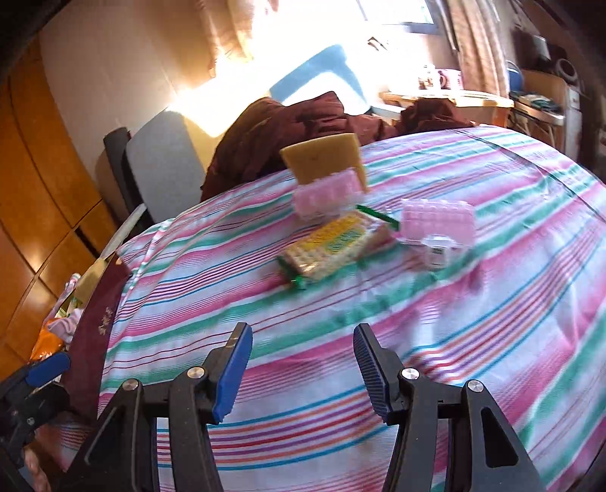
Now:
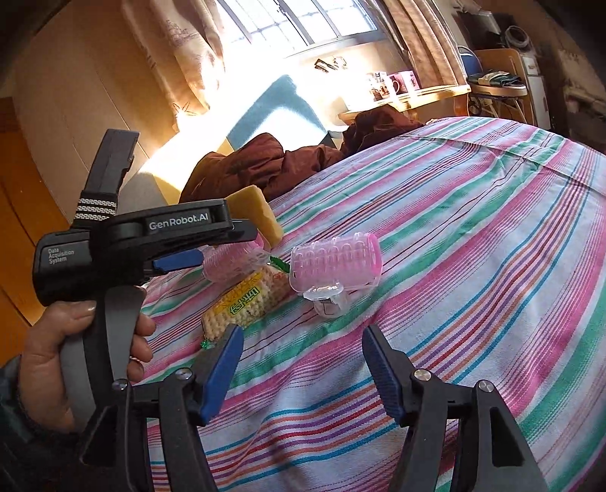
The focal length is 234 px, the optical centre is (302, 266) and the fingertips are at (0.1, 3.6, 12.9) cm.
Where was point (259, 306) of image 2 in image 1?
[360, 248]
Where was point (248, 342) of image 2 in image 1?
[347, 283]
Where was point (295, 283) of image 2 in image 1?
[405, 231]
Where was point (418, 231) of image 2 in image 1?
[490, 215]
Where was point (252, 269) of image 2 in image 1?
[338, 213]
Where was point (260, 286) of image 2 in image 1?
[360, 229]
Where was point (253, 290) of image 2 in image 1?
[351, 231]
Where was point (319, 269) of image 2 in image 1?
[431, 223]
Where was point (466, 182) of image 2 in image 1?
[521, 188]
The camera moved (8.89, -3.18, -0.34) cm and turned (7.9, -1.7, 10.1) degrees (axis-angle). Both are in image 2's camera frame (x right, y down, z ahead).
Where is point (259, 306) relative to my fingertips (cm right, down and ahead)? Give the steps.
Match in image 1: (360, 248)
Lens distortion: small
With the camera's turn undone = (360, 248) rotated by (-7.9, 1.7, -10.1) degrees = (366, 270)
Parallax in x = 366 − 259 = 107 px
Pixels from centre = 366 − 302 = 64 px
Depth = (focal length × move right − pixels from centre × move ahead) ÷ parallax = (234 × 8.89 − 64 × (-0.34)) ÷ 107 = (2080.26 − (-21.76)) ÷ 107 = 2102.02 ÷ 107 = 19.6 cm
Right of the camera ≈ -3.7 cm
Down from the camera ≈ 3.5 cm
From the fingertips = (right, down, depth) − fingertips = (-3.7, 3.5, 19.6) − (0.1, 3.6, 12.9) = (-3.8, -0.1, 6.7) cm
Would the fingertips close on that exact spot? no
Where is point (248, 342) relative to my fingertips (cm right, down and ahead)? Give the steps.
Match in image 1: (347, 283)
Lens distortion: small
With the camera's turn undone = (347, 283) rotated by (-7.9, 1.7, -10.1) degrees = (360, 307)
Parallax in x = 360 − 248 = 112 px
Pixels from centre = 360 − 302 = 58 px
Depth = (focal length × move right − pixels from centre × move ahead) ÷ parallax = (234 × 8.89 − 58 × (-0.34)) ÷ 112 = (2080.26 − (-19.72)) ÷ 112 = 2099.98 ÷ 112 = 18.7 cm
Right of the camera ≈ -4.5 cm
Down from the camera ≈ 6.5 cm
From the fingertips = (right, down, depth) − fingertips = (-4.5, 6.5, 18.7) − (0.1, 3.6, 12.9) = (-4.6, 2.9, 5.8) cm
Would the fingertips close on that exact spot? no
